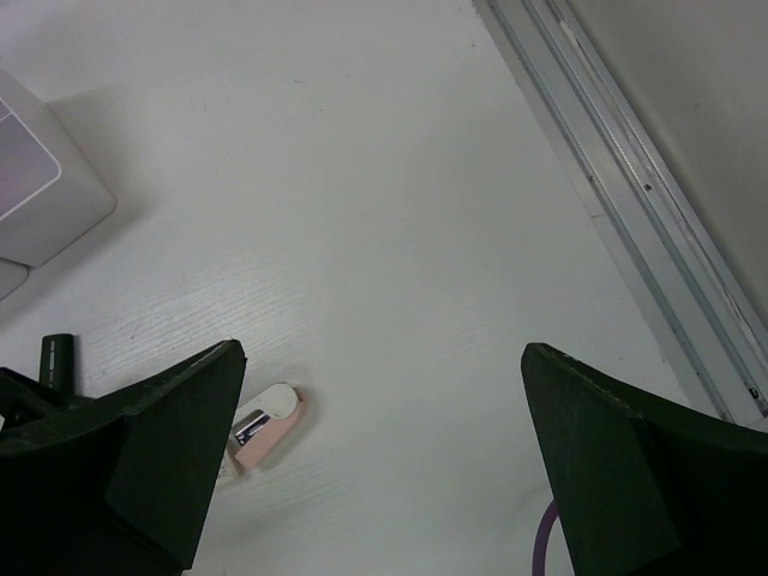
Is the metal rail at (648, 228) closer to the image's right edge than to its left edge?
yes

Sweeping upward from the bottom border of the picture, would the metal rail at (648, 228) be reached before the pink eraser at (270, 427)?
no

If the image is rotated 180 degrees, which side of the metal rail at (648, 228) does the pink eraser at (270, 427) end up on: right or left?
right

